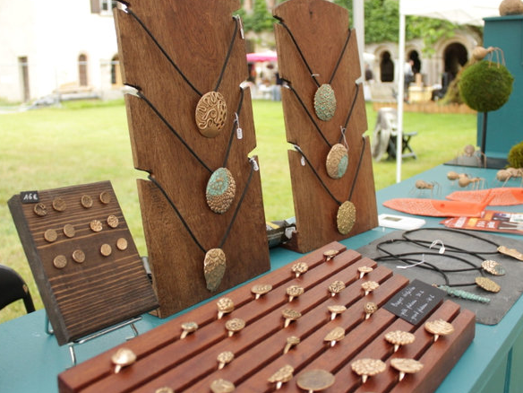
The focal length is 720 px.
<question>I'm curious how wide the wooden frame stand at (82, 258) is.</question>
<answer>about 12.8 cm</answer>
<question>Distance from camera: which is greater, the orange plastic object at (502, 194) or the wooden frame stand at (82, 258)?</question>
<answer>the orange plastic object</answer>
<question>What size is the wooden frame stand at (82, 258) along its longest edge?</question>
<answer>about 18.5 cm</answer>
